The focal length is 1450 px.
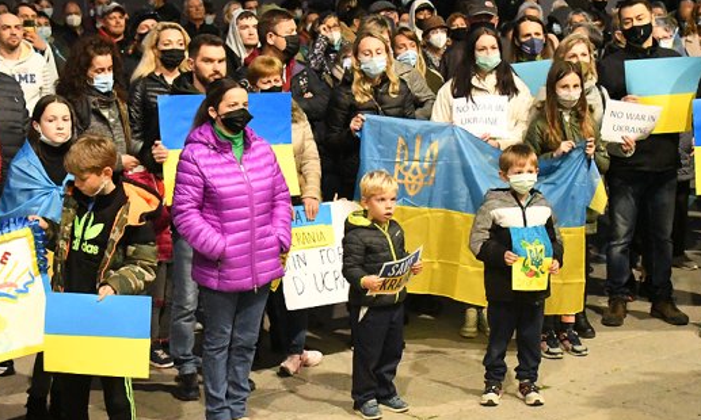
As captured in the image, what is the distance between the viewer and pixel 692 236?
13.8m

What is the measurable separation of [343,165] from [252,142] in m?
2.36

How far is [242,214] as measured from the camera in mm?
8112

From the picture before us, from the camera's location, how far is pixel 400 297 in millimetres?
8584

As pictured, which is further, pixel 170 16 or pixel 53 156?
pixel 170 16

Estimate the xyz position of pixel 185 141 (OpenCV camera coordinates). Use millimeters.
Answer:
(-1004, -415, 8778)

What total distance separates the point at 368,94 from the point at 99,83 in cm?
203

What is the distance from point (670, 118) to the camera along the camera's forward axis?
10490mm

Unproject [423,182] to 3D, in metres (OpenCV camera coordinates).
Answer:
(0.53, -0.20, 10.40)

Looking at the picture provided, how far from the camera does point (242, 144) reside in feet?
27.0

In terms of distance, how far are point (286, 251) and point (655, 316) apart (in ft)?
12.2

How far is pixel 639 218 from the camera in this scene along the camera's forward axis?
1132 cm

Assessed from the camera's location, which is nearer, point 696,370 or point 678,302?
point 696,370

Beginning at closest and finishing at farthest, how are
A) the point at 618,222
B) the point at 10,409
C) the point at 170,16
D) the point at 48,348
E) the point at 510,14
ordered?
the point at 48,348 < the point at 10,409 < the point at 618,222 < the point at 170,16 < the point at 510,14

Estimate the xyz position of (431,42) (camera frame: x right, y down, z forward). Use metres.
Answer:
(0.75, -1.55, 13.43)

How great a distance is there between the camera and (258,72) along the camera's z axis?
9.62 m

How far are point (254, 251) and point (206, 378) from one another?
2.69 ft

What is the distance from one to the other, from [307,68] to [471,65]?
133cm

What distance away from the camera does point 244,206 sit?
812 centimetres

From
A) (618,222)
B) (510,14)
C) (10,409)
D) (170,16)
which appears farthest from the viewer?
(510,14)

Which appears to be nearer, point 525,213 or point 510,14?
point 525,213

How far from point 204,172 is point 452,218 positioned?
2.74m

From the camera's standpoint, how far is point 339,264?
998 centimetres
